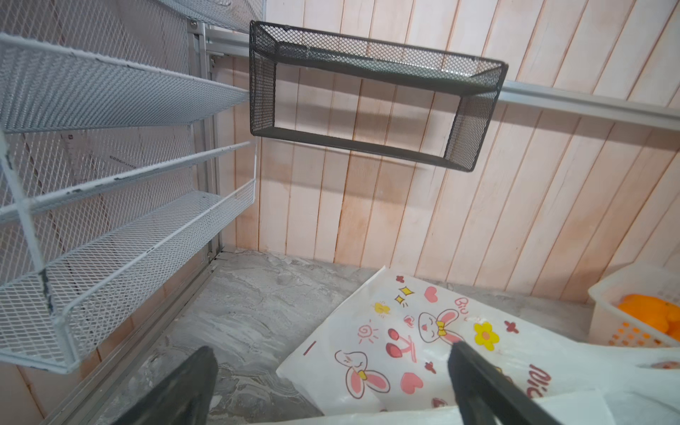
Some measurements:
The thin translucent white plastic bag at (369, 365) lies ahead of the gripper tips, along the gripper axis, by 5.5 in.
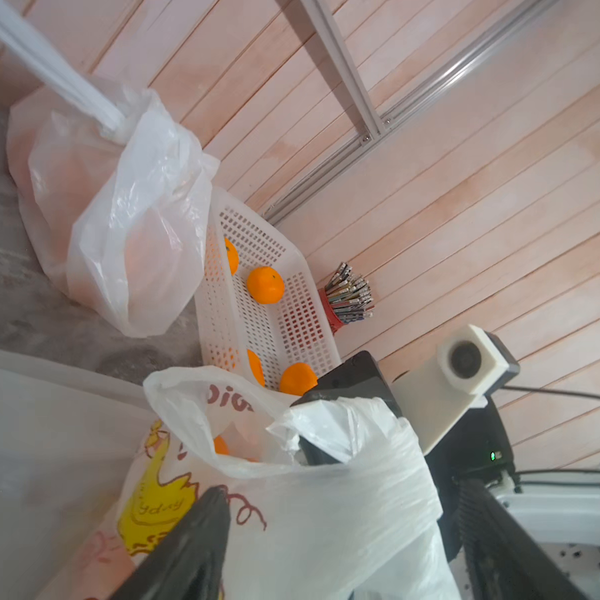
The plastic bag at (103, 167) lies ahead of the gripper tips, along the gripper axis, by 10.6 in.
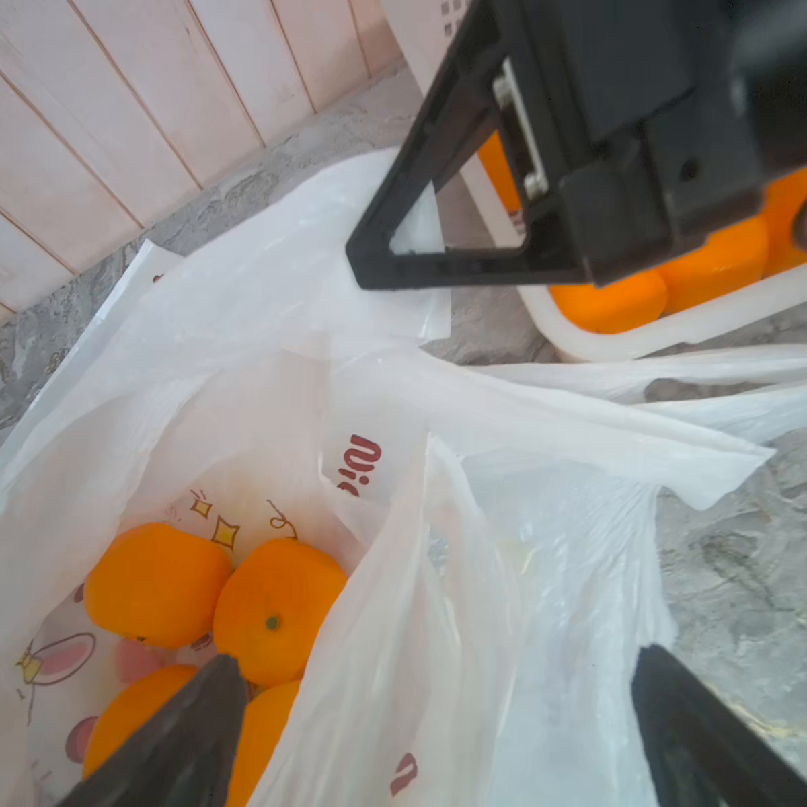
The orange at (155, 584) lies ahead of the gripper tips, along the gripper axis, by 4.8 in.
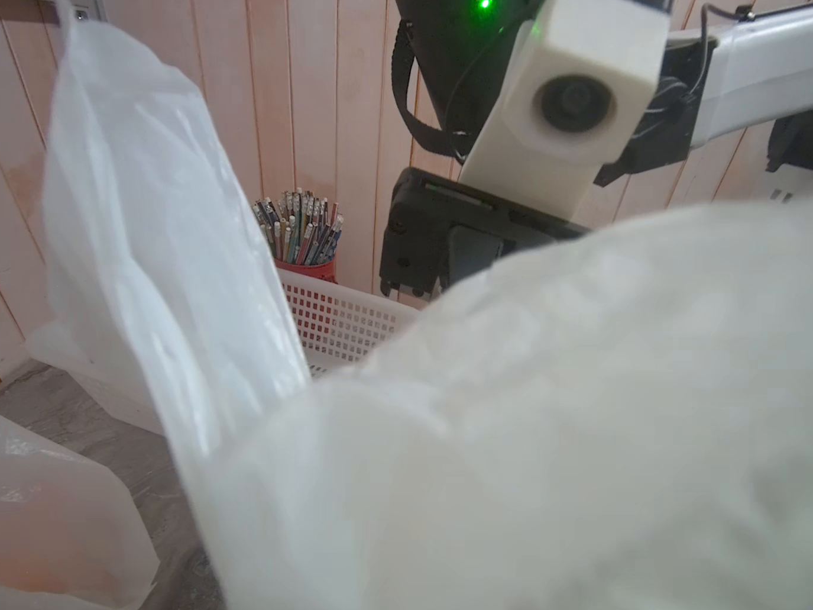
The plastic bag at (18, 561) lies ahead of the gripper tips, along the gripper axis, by 3.7 in.
